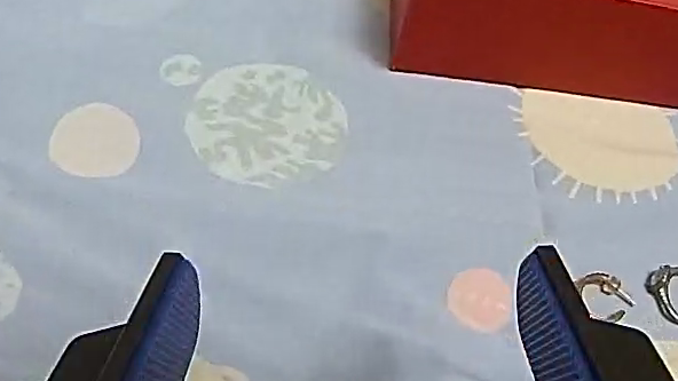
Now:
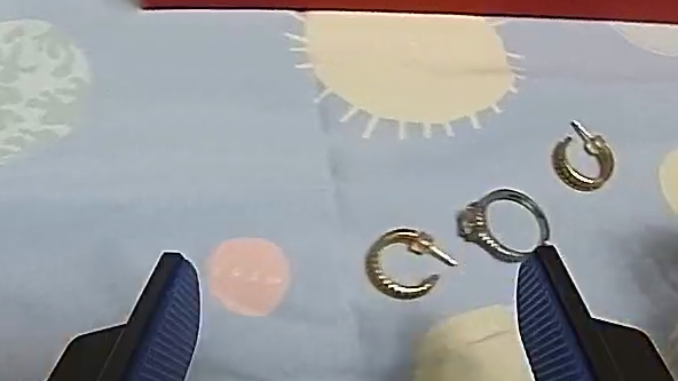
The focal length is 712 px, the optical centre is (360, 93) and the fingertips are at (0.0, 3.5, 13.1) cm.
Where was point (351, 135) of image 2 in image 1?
[559, 195]
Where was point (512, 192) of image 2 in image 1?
out of view
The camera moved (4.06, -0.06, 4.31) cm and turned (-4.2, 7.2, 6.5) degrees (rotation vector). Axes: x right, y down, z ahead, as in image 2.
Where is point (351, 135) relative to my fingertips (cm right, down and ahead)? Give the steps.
Match in image 1: (559, 195)
Lens distortion: too large to triangulate
Depth ≈ 18.7 cm
Right of the camera = (x - centre x) · depth / focal length = (351 - 360) · 18.7 / 712 = -0.2 cm
Down from the camera = (y - centre y) · depth / focal length = (135 - 93) · 18.7 / 712 = 1.1 cm
Offset = (right, down, depth) - fingertips = (-0.2, 1.1, 18.7) - (0.0, 3.5, 13.1) = (-0.2, -2.4, 5.6) cm
Between the fingers? no
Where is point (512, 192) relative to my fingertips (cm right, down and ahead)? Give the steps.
Match in image 1: out of view, so can't triangulate
Depth ≈ 18.5 cm
Right of the camera = (x - centre x) · depth / focal length = (512 - 360) · 18.5 / 712 = 3.9 cm
Down from the camera = (y - centre y) · depth / focal length = (192 - 93) · 18.5 / 712 = 2.6 cm
Offset = (right, down, depth) - fingertips = (3.9, 2.6, 18.5) - (0.0, 3.5, 13.1) = (3.9, -0.9, 5.4) cm
Between the fingers? no
